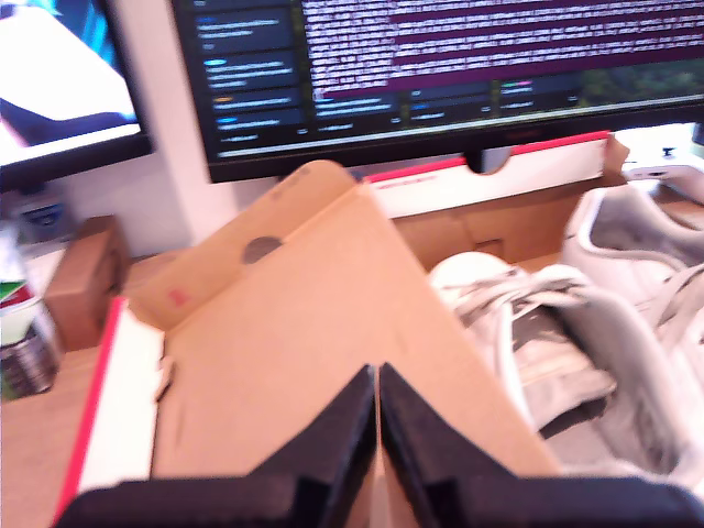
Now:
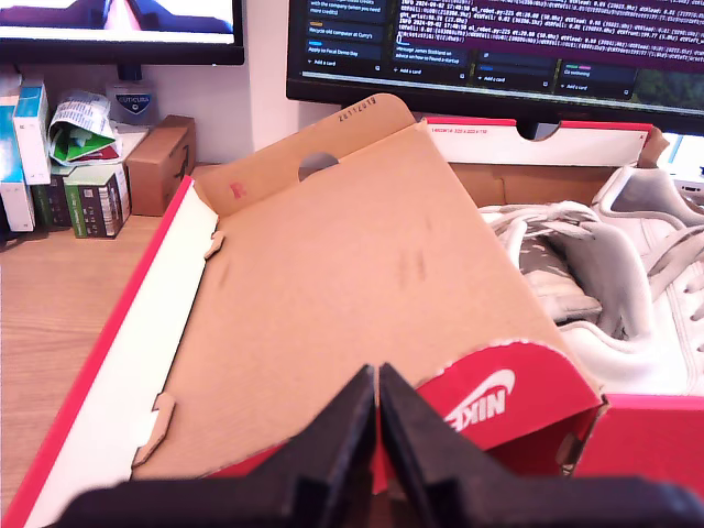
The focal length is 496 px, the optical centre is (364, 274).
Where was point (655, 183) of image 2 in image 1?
[628, 201]
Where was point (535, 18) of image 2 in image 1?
[461, 43]
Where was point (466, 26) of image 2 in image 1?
[390, 67]
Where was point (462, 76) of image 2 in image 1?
[396, 120]
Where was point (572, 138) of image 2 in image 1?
[527, 163]
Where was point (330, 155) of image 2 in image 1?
[272, 238]
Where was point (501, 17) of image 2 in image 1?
[425, 49]
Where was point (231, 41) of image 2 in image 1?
[136, 130]
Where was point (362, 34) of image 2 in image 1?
[277, 100]
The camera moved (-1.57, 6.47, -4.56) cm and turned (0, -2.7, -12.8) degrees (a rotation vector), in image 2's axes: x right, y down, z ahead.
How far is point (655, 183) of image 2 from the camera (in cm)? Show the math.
Same point in image 1: (628, 201)
Lens distortion: small
Without the rotation = (628, 201) rotated by (0, 2.7, 12.8) degrees = (669, 264)
Parallax in y = 264 − 183 = 81 px
Pixels from centre = 264 − 274 = -10 px
Depth = (focal length × move down − pixels from centre × move ahead) / parallax = (496 × 6.47 − (-10) × (-4.56)) / 81 = (3209.12 − 45.6) / 81 = 3163.52 / 81 = 39.1 cm
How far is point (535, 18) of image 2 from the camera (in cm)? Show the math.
Same point in image 1: (461, 43)
Lens distortion: small
Without the rotation = (461, 43) rotated by (0, 2.7, 12.8) degrees = (535, 70)
Parallax in y = 70 − 18 = 52 px
Pixels from centre = 70 − 274 = -204 px
Depth = (focal length × move down − pixels from centre × move ahead) / parallax = (496 × 6.47 − (-204) × (-4.56)) / 52 = (3209.12 − 930.24) / 52 = 2278.88 / 52 = 43.8 cm
